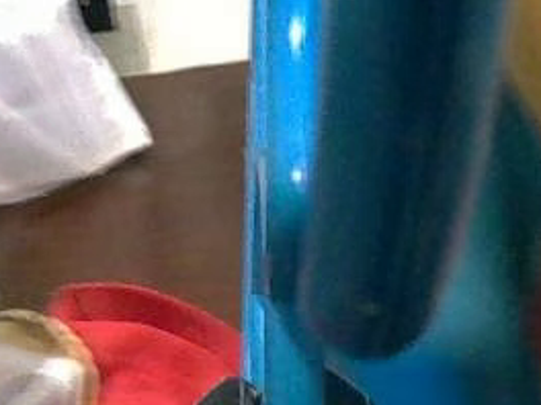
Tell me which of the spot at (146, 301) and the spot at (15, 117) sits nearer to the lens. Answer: spot at (146, 301)
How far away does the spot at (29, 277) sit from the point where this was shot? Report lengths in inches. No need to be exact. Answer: 18
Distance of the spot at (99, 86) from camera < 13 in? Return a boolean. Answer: false
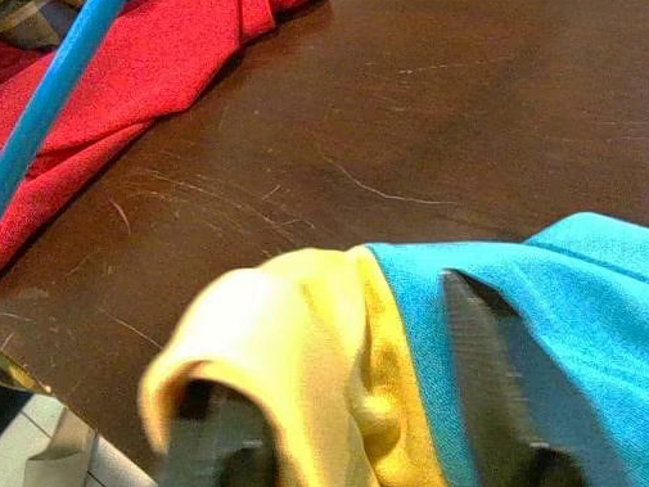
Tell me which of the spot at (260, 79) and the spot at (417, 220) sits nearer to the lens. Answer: spot at (417, 220)
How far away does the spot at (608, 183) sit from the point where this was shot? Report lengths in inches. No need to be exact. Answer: 8
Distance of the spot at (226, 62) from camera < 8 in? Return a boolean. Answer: false
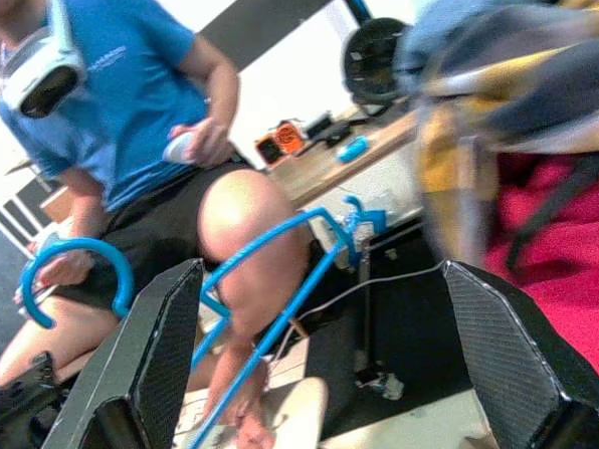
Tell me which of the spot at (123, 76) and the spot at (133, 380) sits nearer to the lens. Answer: spot at (133, 380)
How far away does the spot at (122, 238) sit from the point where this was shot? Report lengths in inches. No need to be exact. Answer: 32
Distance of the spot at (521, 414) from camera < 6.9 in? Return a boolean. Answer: true
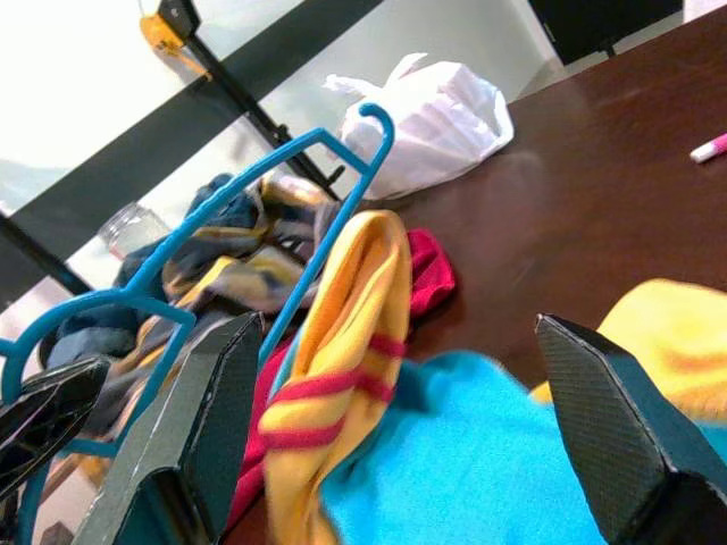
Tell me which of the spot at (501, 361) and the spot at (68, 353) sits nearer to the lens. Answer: spot at (501, 361)
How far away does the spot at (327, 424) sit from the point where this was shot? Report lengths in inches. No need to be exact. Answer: 9
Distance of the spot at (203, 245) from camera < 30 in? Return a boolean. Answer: true
